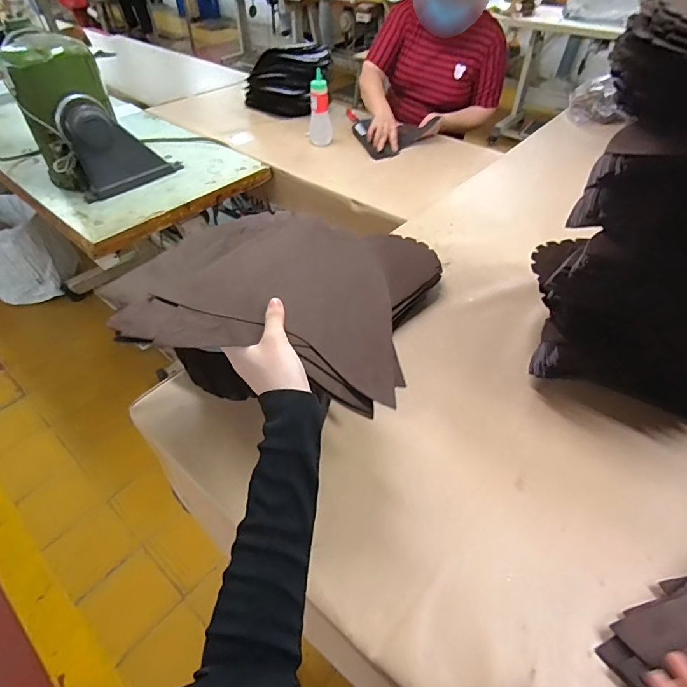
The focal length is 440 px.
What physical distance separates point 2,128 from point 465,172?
1.458 metres

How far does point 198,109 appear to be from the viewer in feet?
5.033

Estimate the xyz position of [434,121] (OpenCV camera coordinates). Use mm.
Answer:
(279, -684, 1347)

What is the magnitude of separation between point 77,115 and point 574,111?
54.45 inches

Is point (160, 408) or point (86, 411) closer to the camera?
point (160, 408)

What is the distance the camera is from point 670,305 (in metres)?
0.517

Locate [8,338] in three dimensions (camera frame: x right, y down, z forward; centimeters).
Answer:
(-125.4, -2.0, 163.9)

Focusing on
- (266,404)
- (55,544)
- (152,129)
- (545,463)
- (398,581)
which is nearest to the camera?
(266,404)

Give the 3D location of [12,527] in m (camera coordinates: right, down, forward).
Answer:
(-0.882, 0.490, 1.166)

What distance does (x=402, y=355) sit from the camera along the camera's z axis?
2.278ft

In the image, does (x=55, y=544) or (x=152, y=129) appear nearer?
(x=55, y=544)

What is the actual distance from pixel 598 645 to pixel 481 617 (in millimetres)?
111

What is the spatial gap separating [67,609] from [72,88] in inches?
49.04

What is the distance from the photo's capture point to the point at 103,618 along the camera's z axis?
1055 mm

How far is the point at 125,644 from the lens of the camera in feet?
3.364

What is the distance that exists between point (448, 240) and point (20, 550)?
4.314 feet

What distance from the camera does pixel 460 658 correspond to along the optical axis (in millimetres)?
418

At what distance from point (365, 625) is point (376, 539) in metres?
0.089

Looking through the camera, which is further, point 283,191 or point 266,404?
point 283,191

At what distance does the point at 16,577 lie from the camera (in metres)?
1.091

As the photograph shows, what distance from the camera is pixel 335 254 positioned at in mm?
530

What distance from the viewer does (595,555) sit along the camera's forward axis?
1.608 feet

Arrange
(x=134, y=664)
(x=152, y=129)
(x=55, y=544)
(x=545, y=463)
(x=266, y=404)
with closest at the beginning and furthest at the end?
1. (x=266, y=404)
2. (x=545, y=463)
3. (x=134, y=664)
4. (x=55, y=544)
5. (x=152, y=129)
